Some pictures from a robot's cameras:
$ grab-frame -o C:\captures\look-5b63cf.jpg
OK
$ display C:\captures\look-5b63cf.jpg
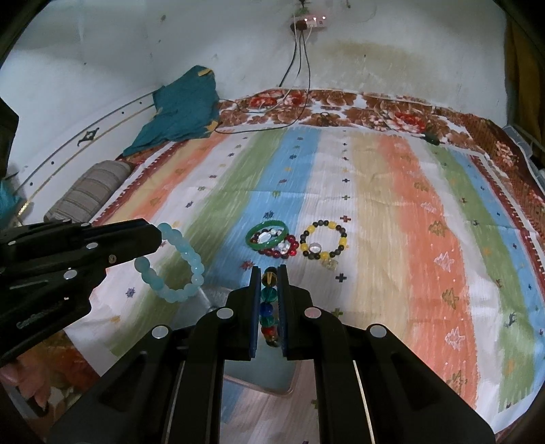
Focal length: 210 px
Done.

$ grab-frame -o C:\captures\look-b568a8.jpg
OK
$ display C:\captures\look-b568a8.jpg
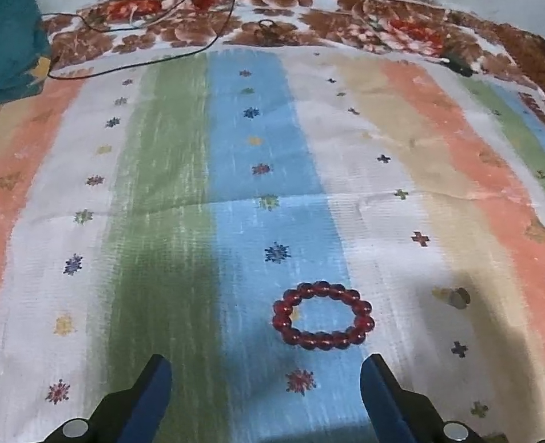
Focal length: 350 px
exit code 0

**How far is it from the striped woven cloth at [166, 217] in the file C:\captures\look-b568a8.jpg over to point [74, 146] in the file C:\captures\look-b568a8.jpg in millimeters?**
195 millimeters

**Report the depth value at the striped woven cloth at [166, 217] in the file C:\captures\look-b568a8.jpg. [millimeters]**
326 millimeters

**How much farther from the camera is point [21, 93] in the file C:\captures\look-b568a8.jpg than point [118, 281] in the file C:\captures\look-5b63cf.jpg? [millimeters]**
198 millimeters

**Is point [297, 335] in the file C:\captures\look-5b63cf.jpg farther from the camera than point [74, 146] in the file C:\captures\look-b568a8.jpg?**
no

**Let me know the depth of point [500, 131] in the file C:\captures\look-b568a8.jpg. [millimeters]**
516 millimeters

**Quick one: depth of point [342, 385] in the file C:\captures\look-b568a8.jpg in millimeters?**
233 millimeters

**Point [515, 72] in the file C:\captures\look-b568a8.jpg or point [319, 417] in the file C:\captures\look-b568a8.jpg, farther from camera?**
point [515, 72] in the file C:\captures\look-b568a8.jpg

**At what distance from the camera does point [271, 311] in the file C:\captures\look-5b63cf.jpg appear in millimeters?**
116 millimeters

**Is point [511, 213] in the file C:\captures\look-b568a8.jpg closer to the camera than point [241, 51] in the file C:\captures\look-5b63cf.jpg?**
yes

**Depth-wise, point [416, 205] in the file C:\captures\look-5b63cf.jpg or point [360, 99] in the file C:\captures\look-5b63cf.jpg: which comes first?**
point [416, 205] in the file C:\captures\look-5b63cf.jpg

